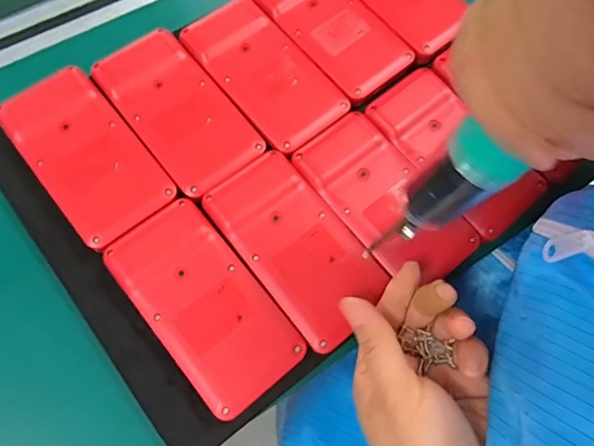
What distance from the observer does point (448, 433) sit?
8.30 inches

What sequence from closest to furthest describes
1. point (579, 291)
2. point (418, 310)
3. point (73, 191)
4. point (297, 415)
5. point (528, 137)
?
point (528, 137)
point (579, 291)
point (418, 310)
point (73, 191)
point (297, 415)

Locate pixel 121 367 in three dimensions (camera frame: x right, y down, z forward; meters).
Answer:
(-0.101, 0.083, 0.271)

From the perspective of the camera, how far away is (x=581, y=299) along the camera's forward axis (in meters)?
0.20

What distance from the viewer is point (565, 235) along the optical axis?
20.2cm

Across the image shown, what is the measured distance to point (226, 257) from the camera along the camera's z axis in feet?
0.91

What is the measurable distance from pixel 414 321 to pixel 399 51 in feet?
0.64

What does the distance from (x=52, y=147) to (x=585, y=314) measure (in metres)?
0.30

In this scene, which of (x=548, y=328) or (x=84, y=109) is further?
(x=84, y=109)

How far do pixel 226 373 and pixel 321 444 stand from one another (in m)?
0.13

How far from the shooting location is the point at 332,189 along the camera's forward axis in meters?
0.30

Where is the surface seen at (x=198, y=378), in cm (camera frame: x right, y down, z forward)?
(-5.3, 8.4, 25.5)

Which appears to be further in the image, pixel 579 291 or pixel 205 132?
pixel 205 132

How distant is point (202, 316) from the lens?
0.870 feet

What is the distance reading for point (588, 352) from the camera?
18.8cm

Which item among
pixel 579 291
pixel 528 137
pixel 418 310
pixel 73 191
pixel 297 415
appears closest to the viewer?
pixel 528 137

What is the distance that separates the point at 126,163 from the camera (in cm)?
29.5

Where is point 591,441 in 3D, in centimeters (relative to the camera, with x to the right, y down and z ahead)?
(10.6, 7.8, 17.0)

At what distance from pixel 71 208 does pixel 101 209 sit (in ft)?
0.06

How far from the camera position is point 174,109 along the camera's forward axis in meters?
0.31

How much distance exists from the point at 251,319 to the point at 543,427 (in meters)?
0.15

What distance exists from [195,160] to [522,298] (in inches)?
7.95

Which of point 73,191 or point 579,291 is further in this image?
point 73,191
